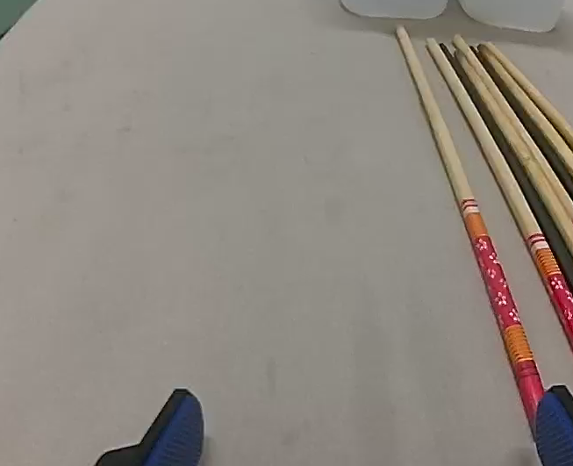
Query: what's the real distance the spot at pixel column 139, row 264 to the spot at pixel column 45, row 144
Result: Roughly 93 millimetres
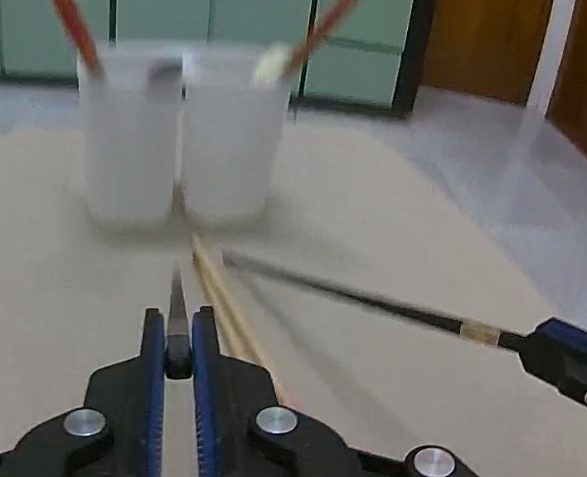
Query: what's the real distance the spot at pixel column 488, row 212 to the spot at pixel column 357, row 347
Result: Roughly 1376 millimetres
